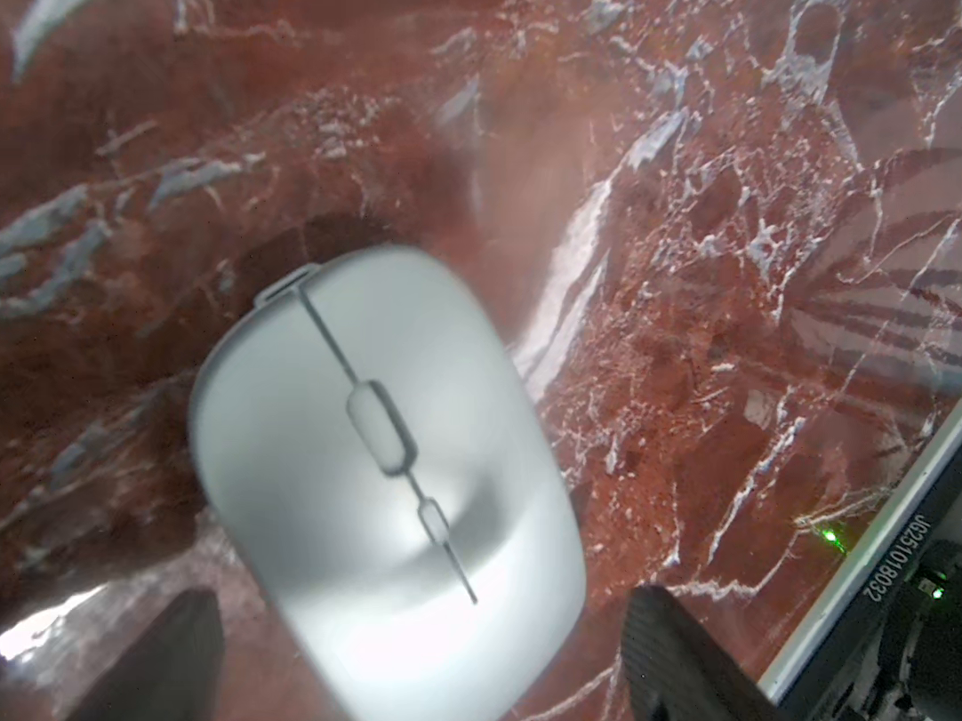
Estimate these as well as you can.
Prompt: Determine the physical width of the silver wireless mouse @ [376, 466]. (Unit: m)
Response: ~0.053m

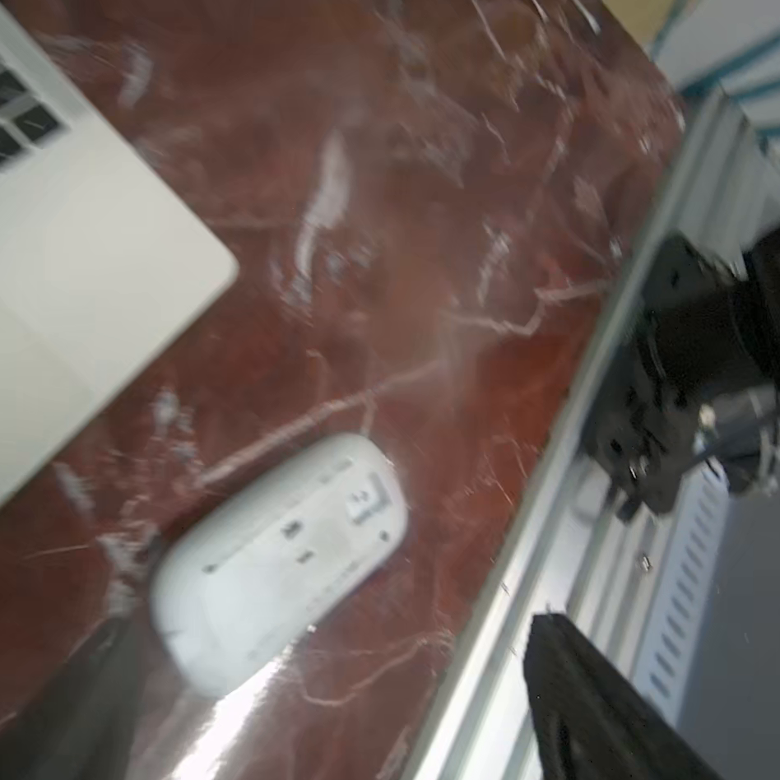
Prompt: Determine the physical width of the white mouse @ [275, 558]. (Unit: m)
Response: ~0.056m

